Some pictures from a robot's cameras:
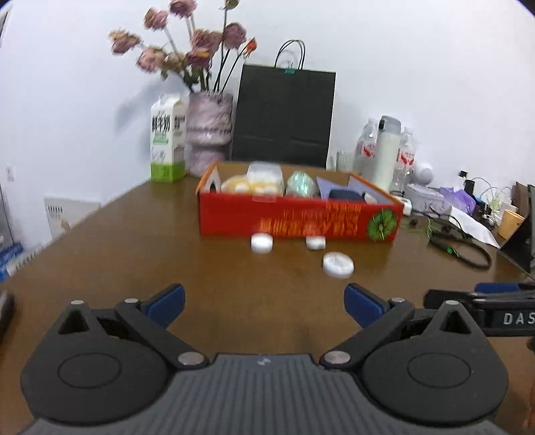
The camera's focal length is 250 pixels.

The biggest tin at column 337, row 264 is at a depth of 308 mm.
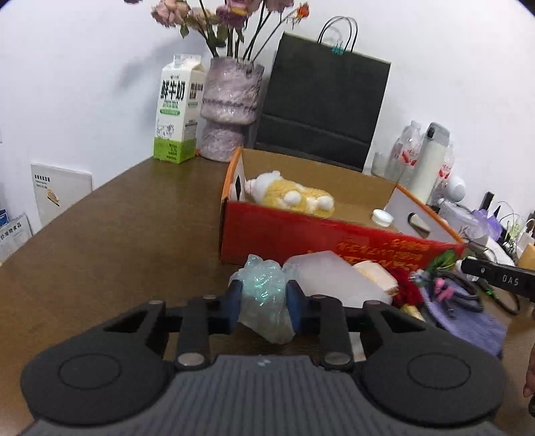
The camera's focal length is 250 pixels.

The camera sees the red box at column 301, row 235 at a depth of 237 mm.
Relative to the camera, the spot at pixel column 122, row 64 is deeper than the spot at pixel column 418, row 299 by 333 mm.
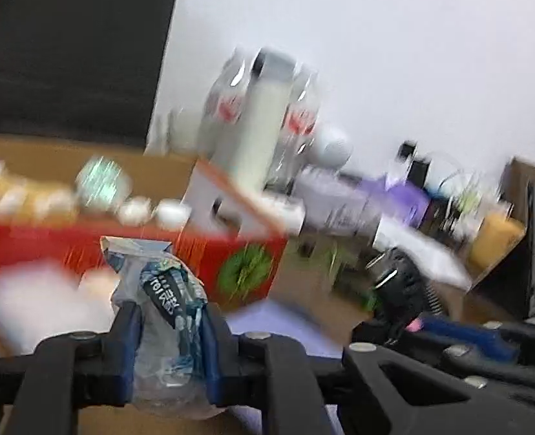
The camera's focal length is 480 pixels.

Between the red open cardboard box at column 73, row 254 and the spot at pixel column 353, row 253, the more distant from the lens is the spot at pixel column 353, row 253.
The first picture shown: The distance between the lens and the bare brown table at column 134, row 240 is 333 mm.
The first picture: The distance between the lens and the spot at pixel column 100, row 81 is 666 mm.
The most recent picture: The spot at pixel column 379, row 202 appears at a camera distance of 762 mm.
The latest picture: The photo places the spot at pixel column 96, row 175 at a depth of 521 mm.
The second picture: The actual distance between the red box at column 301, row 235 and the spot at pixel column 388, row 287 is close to 99 mm.
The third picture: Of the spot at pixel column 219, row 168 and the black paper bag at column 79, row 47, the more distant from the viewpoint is the spot at pixel column 219, row 168.
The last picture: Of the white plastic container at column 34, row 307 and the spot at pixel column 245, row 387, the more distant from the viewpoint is the white plastic container at column 34, row 307.
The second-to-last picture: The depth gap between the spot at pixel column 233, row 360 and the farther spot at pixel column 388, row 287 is 152 mm.
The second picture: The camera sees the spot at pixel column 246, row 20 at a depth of 372 mm.
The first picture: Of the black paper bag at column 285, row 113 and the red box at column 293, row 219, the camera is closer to the red box.
